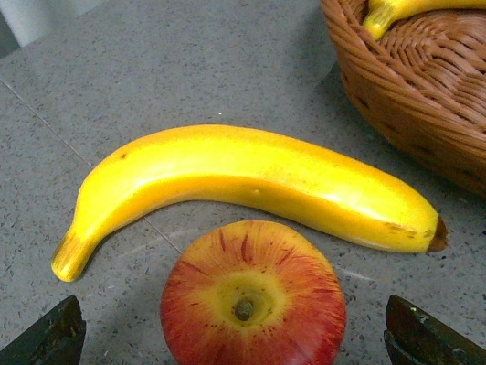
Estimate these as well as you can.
Work out how much the end effector should move sideways and vertically to point at the wicker basket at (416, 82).
3.6 in right; 1.7 in up.
The gripper tips — how far from the banana at (283, 176)?
About 3.7 in.
My fingers need to get to the apple at (253, 305). Left or right, up or down, forward or back, by how much each?
0.5 in right; 0.7 in down; 0.7 in forward.
how far forward along the gripper's axis is the wicker basket relative to the finger tips
About 3.7 in.
